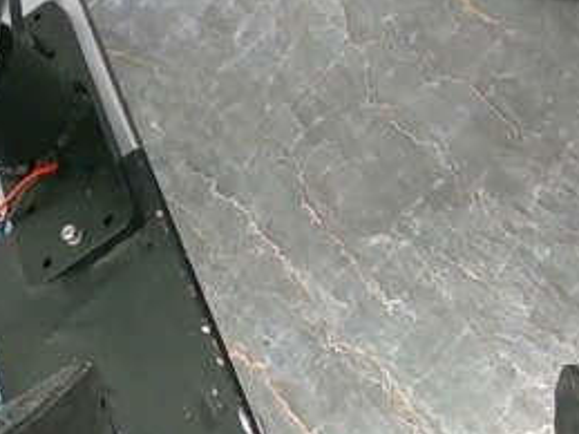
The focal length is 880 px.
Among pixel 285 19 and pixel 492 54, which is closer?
pixel 492 54

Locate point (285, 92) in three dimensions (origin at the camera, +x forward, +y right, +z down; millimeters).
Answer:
(450, -2, -63)

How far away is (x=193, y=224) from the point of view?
0.437m

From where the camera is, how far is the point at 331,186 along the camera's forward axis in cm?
40.9

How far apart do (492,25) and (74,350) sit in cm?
25.4

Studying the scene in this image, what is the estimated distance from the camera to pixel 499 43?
0.403 metres

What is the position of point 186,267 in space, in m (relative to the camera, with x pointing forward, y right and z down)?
(0.427, -0.049, 0.025)

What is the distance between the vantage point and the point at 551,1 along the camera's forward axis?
1.313 feet

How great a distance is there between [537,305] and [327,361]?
91 mm

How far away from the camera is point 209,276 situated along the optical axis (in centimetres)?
41.8

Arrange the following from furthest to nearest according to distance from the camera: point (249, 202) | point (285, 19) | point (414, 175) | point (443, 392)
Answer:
point (285, 19), point (249, 202), point (414, 175), point (443, 392)

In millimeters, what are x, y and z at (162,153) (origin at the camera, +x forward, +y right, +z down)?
(471, -67, -33)

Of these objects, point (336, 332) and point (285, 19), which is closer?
point (336, 332)

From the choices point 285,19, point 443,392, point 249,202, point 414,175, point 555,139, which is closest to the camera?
point 443,392

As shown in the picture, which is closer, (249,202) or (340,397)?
(340,397)

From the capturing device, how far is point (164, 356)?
1.331ft

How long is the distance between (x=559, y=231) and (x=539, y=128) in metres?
0.051

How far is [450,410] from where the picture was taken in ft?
1.093

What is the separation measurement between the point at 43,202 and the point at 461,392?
0.257 metres

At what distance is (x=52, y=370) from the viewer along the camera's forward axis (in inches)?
17.02

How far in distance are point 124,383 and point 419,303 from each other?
0.146 metres

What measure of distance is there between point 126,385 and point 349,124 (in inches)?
6.38

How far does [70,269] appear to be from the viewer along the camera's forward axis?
0.453 metres
